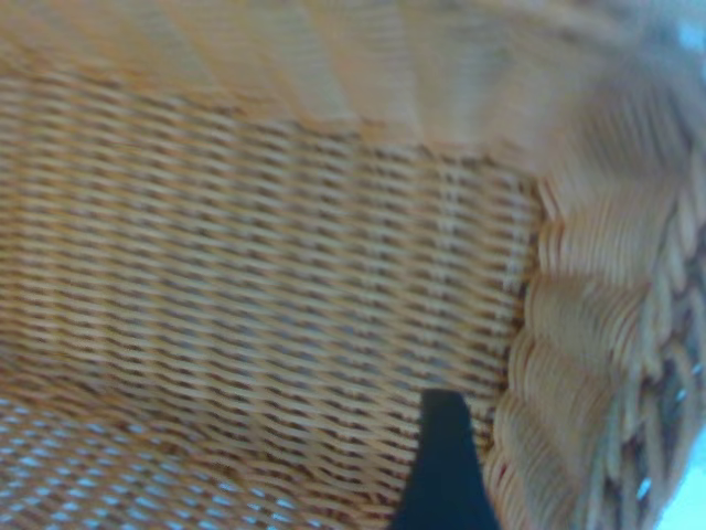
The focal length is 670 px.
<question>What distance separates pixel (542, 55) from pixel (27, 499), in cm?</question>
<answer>About 21.6 cm apart.</answer>
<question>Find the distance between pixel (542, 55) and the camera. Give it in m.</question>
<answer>It's roughly 0.147 m from the lens.</answer>
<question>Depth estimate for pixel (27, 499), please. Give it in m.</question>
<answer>Estimated at 0.233 m.</answer>
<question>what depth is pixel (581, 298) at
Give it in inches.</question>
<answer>It's 6.7 in away.</answer>
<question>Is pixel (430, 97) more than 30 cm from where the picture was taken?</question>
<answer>no</answer>
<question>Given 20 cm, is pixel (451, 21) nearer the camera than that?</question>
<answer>yes</answer>
